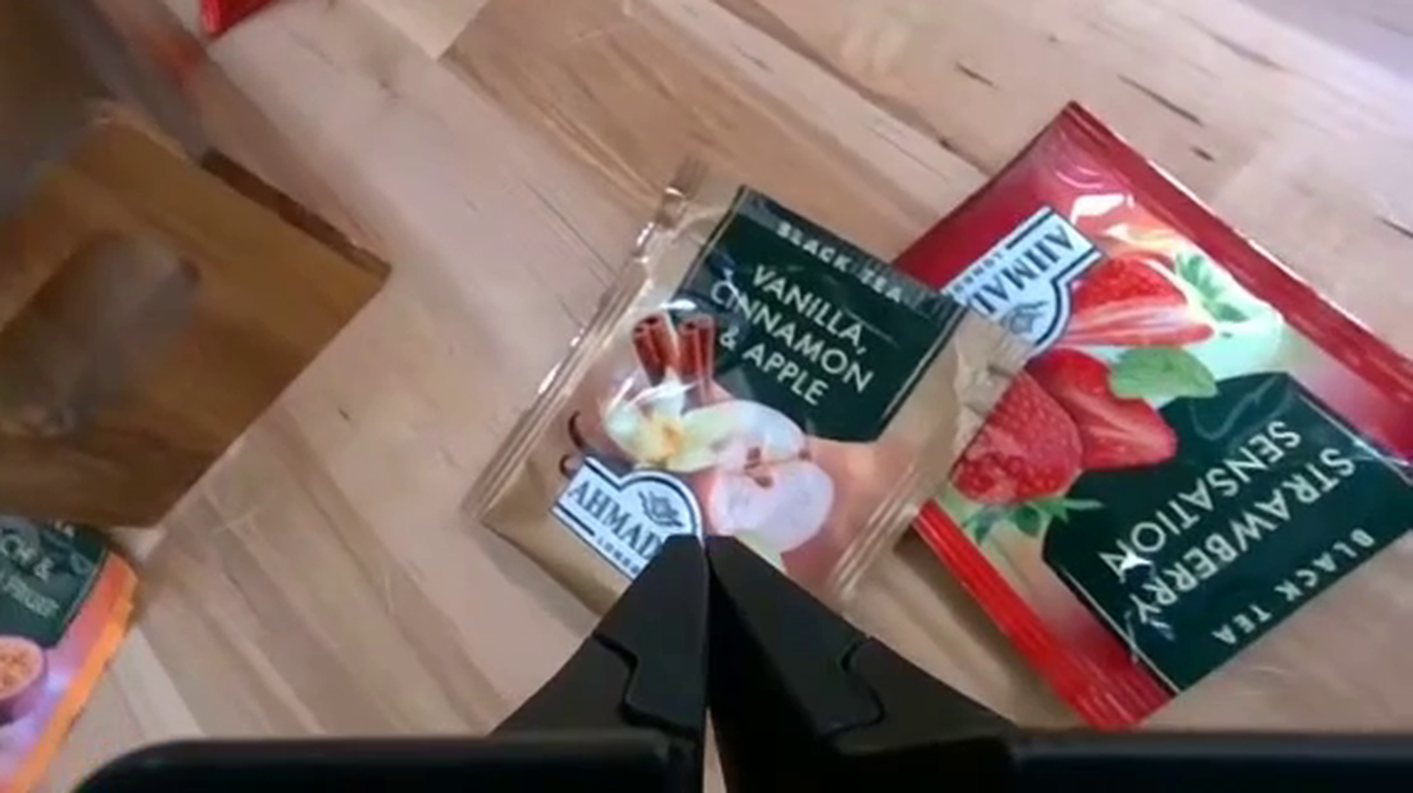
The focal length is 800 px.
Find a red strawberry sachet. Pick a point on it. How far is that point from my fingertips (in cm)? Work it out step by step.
Where the fingertips would meet: pixel (714, 565), depth ≈ 10.9 cm
Red strawberry sachet: pixel (1179, 490), depth ≈ 11.2 cm
Ahead = object depth − fingertip depth = 11.2 − 10.9 = 0.3 cm
Right of the fingertips ≈ 6.6 cm
Down from the fingertips ≈ -1.0 cm
Distance = √(ahead² + right² + down²) = √(0.3² + 6.6² + (-1.0)²) = 6.7 cm
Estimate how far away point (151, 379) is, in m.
0.146
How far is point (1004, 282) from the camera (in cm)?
12.5
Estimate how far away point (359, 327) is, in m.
0.167
